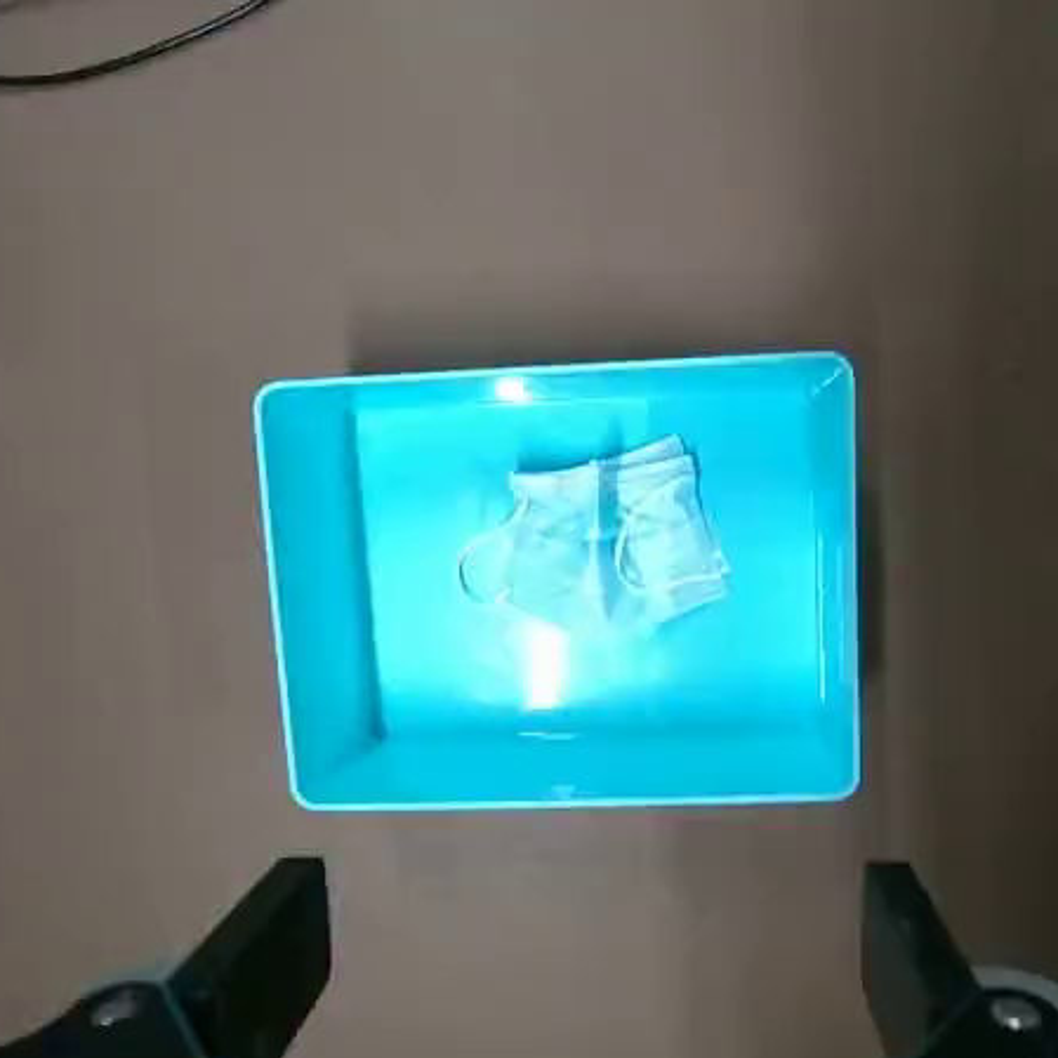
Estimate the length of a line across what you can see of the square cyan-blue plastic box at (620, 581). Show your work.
Actual span ≈ 32.1 cm
Edge pixels: (271, 590), (855, 576)
Apparent span = √((855 - 271)² + (590 - 576)²) = 584 px
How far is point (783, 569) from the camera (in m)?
0.57
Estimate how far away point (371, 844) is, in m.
0.61
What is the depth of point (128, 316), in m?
0.58
